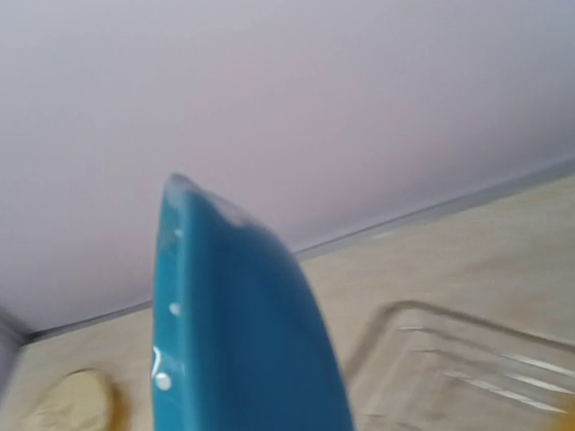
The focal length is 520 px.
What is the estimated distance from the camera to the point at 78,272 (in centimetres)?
84.4

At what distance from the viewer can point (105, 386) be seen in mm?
691

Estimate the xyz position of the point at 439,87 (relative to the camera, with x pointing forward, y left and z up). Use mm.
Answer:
(575, -172, 145)

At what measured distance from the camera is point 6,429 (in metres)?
0.801

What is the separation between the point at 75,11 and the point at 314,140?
1.035 ft

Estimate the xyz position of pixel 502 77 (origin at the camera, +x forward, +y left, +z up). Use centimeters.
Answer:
(55.8, -24.2, 15.6)

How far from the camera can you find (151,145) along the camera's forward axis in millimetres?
658

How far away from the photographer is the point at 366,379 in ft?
1.738

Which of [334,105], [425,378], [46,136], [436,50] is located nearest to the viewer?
[425,378]

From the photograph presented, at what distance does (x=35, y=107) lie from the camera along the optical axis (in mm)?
630

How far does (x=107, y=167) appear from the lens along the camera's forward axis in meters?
0.687

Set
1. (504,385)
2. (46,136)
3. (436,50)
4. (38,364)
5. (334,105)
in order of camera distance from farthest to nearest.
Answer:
1. (38,364)
2. (46,136)
3. (334,105)
4. (436,50)
5. (504,385)

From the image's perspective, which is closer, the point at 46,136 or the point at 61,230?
the point at 46,136

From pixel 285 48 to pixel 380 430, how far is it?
1.339 ft

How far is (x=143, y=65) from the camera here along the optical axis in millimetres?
583

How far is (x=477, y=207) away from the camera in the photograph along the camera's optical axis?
0.617 metres

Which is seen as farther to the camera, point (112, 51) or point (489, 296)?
point (112, 51)

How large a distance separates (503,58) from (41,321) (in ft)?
2.996

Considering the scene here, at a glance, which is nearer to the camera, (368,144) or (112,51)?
(112,51)

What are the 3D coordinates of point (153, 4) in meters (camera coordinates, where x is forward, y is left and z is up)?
(0.534, 0.144, 0.226)

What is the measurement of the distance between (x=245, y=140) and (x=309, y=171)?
91mm

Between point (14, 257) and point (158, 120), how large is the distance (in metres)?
0.412

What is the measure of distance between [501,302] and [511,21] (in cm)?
29.7
